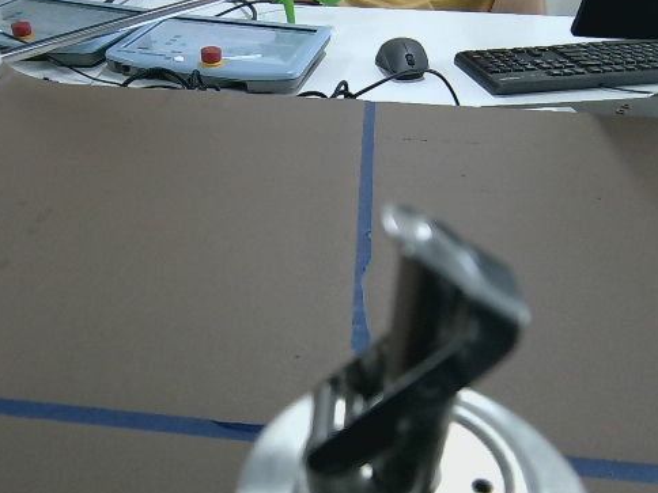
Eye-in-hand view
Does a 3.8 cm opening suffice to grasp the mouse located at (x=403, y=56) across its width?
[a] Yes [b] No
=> b
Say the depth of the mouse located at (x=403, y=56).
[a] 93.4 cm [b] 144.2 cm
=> a
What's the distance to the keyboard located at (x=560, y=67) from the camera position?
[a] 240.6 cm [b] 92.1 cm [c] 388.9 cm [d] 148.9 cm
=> b
